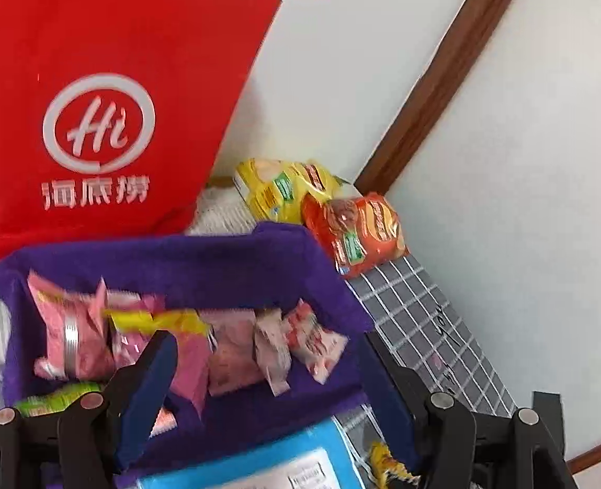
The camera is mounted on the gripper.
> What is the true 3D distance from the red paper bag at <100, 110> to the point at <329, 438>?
Around 0.289 m, point to point.
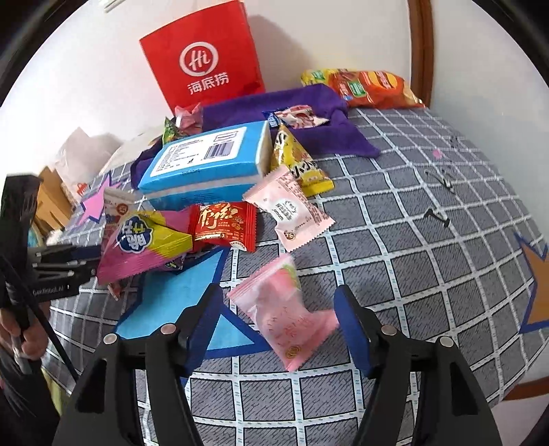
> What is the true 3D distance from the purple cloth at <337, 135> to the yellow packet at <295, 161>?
Around 0.083 m, point to point.
